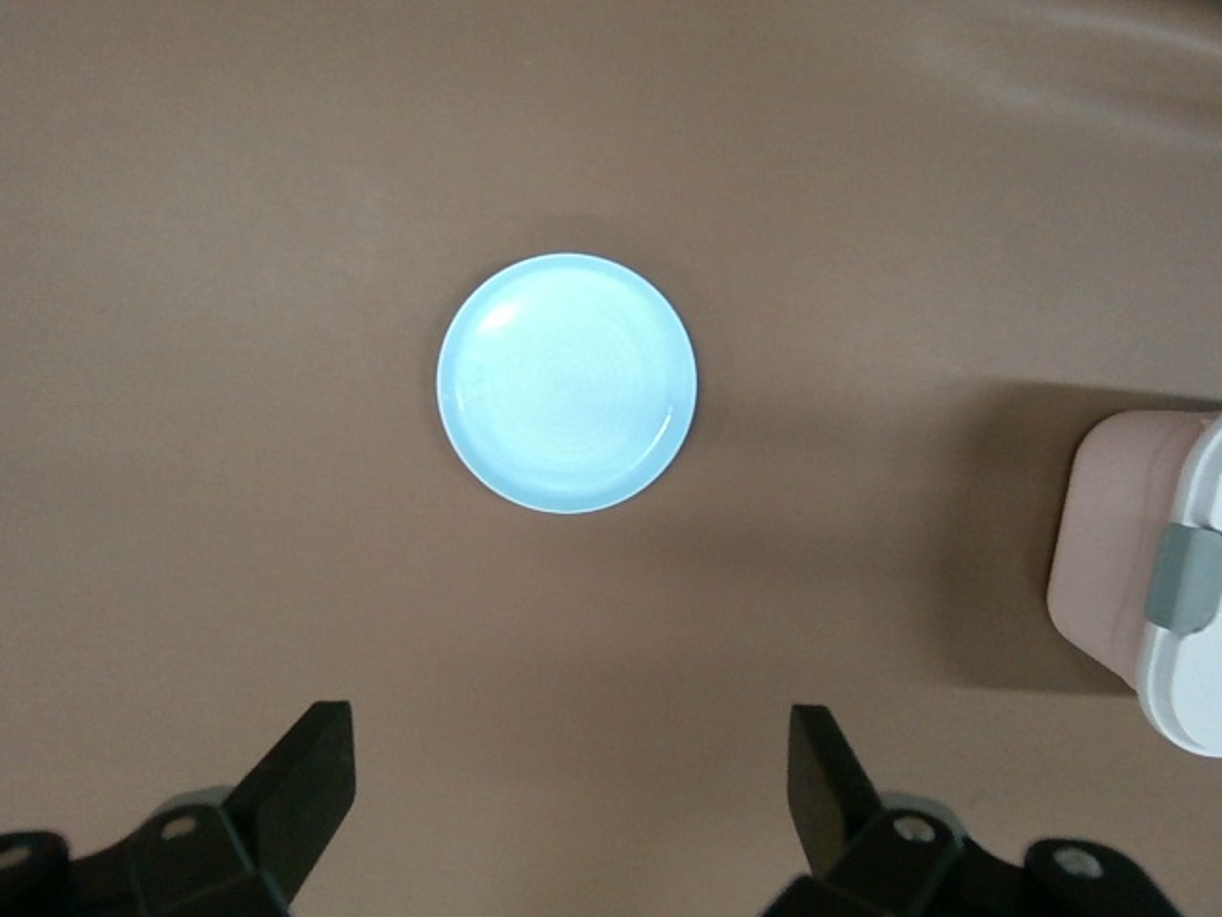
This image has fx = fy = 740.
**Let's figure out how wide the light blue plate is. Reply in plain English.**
Approximately 7.3 inches.

